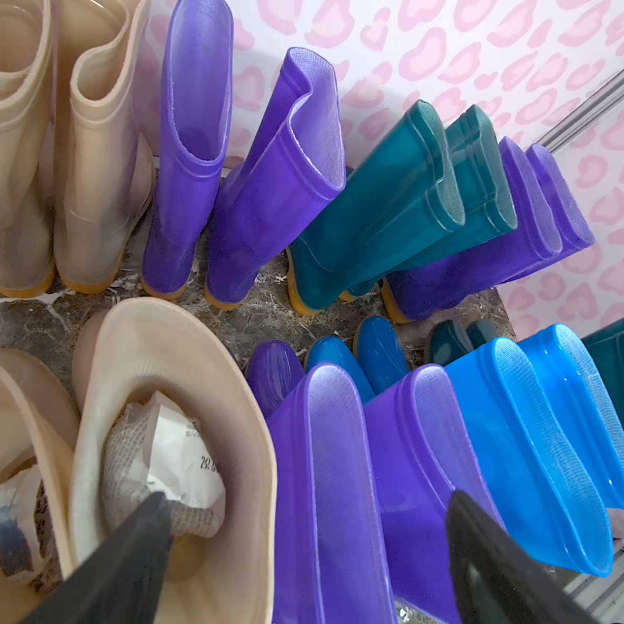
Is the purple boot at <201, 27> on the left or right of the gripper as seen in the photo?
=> Left, that's it.
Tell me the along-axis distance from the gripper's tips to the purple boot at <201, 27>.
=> Around 26.5 centimetres to go.
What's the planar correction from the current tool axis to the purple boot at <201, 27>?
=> The gripper should go 7.9 centimetres left and 14.9 centimetres up.
